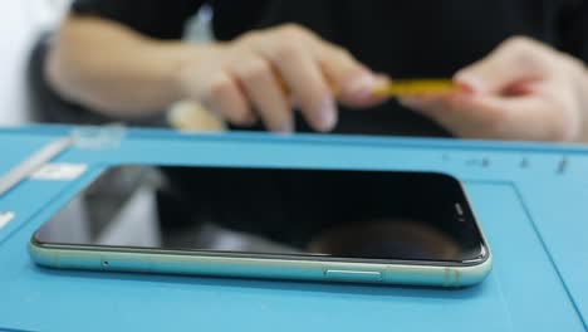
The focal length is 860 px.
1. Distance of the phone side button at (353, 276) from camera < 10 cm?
No.
